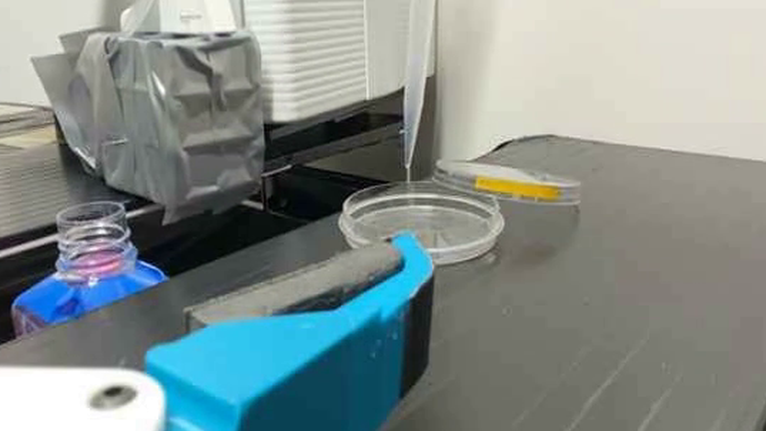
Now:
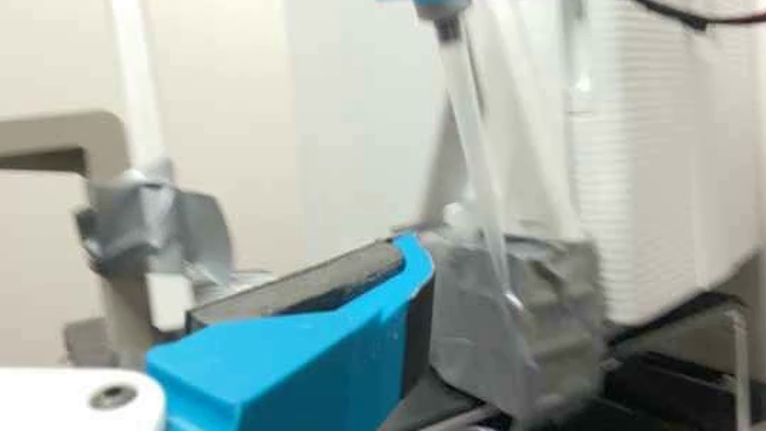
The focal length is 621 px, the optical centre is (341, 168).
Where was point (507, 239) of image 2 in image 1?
[168, 36]
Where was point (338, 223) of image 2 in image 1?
[16, 43]
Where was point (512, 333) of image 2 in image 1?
[163, 124]
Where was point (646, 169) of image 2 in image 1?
out of view
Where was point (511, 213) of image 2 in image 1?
[173, 10]
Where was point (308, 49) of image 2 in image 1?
out of view
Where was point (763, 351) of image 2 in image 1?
[434, 168]
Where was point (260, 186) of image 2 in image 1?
out of view
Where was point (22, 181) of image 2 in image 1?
out of view
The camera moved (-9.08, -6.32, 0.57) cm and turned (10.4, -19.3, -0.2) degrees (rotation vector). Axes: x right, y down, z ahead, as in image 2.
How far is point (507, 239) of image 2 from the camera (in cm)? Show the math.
In image 1: (168, 36)
Lens distortion: small
Without the rotation = (168, 36) rotated by (-10.4, 19.3, 0.2) degrees = (384, 154)
Disparity in x = 384 − 507 = -123 px
Pixels from centre = 384 − 341 = 43 px
Depth = (focal length × move right − pixels from centre × move ahead) ÷ disparity = (621 × (-9.08) − 43 × 0.57) ÷ (-123) = (-5638.68 − 24.51) ÷ (-123) = -5663.19 ÷ (-123) = 46.0 cm
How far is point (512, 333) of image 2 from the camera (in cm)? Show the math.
In image 1: (163, 124)
Lens distortion: small
Without the rotation = (163, 124) rotated by (-10.4, 19.3, 0.2) degrees = (377, 237)
Disparity in x = 377 − 512 = -135 px
Pixels from centre = 377 − 341 = 36 px
Depth = (focal length × move right − pixels from centre × move ahead) ÷ disparity = (621 × (-9.08) − 36 × 0.57) ÷ (-135) = (-5638.68 − 20.52) ÷ (-135) = -5659.2 ÷ (-135) = 41.9 cm
